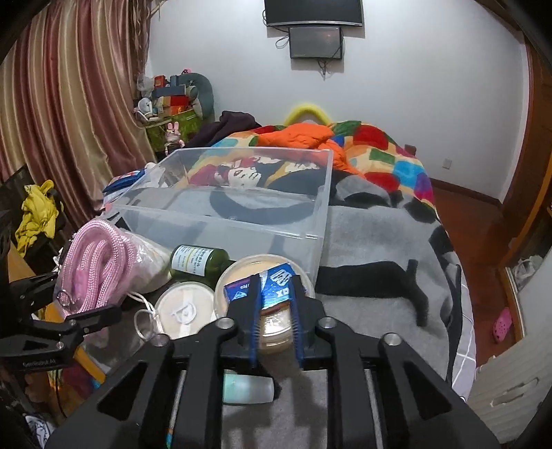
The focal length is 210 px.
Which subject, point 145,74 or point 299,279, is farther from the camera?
point 145,74

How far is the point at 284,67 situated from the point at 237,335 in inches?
72.85

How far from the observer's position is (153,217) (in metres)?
0.207

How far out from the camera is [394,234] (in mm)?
236

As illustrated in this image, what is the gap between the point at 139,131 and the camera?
151.8 centimetres

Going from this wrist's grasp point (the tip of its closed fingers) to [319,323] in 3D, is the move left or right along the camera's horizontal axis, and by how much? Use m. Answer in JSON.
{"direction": "right", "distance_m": 0.018}

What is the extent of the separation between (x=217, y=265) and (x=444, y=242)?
40.7 cm

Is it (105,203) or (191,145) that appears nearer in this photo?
(105,203)

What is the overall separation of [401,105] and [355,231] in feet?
5.499

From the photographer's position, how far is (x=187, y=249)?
0.644 ft

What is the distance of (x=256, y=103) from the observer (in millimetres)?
1628

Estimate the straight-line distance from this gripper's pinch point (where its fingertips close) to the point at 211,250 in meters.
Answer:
0.084

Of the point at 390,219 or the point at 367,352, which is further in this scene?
the point at 390,219

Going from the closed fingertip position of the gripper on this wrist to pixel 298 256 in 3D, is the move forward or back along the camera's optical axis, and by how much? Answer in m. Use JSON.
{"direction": "forward", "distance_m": 0.050}

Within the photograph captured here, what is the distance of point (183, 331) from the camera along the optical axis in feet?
0.484

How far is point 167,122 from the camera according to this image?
1458 millimetres

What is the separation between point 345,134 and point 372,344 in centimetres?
92.5

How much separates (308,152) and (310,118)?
1.571 m

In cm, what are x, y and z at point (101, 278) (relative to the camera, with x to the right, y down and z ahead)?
(-15.0, 4.3, 13.9)

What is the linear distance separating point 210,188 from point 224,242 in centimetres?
18.7

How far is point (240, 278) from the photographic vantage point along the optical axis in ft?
0.472

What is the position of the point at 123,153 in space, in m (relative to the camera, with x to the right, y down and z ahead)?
(-1.305, -0.667, 1.458)

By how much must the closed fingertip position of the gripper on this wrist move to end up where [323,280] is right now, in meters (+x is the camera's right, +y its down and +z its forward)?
(0.052, 0.016, 0.081)

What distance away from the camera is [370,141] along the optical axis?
74.7 centimetres

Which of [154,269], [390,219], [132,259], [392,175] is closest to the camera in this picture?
[132,259]

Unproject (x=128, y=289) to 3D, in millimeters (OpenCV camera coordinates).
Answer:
(-133, 56, 160)

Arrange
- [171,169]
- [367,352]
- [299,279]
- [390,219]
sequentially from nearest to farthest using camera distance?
[367,352], [299,279], [390,219], [171,169]
